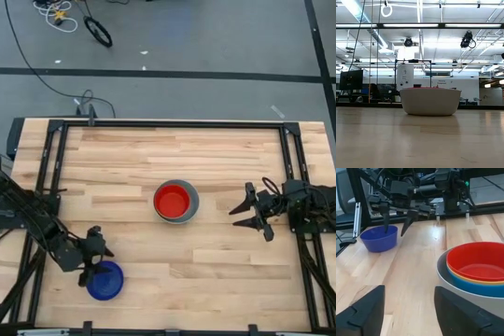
With respect to the gripper, is the light blue bowl located at (481, 287) located on the left or on the right?
right

Quick check: fingertips to the light blue bowl located at (481, 287), along the approach axis, how far? Give it in cm.
10.6

